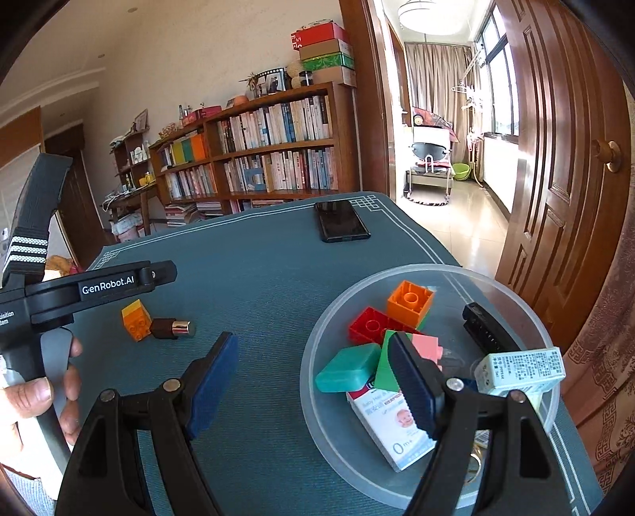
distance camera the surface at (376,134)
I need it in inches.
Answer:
39.7 in
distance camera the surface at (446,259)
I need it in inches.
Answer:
12.2 in
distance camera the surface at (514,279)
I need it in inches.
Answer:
33.9 in
